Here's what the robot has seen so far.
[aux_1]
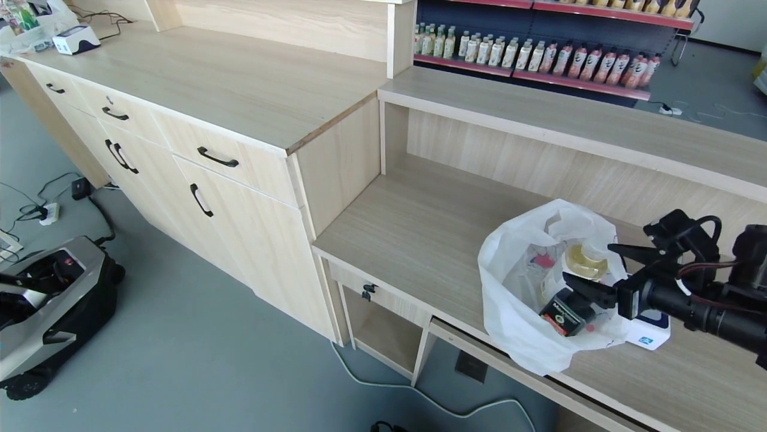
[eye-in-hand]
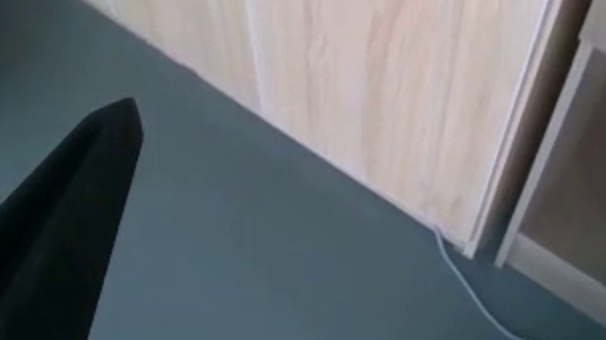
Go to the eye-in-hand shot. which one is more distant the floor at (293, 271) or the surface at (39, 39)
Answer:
the surface at (39, 39)
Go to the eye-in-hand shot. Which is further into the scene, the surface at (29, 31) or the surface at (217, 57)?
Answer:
the surface at (29, 31)
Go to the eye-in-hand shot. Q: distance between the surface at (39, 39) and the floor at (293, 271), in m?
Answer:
approx. 0.8 m
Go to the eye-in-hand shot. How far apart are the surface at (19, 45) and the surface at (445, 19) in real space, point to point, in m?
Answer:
approx. 1.0 m
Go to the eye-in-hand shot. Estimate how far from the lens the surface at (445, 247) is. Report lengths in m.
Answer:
approx. 1.1 m
